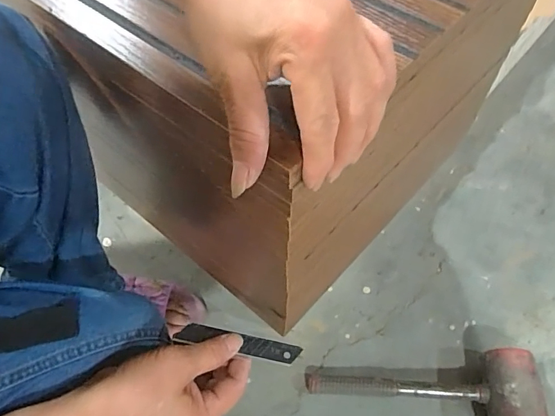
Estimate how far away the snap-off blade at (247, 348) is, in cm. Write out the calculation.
Edges: (179, 331), (299, 355)
True size ≈ 10.0 cm
Size in pixels = √((299 − 179)² + (355 − 331)²) = 122 px
Focal length ≈ 440 px
Distance = focal length × true size / size in pixels = 440 × 10.0 / 122 = 36.1 cm
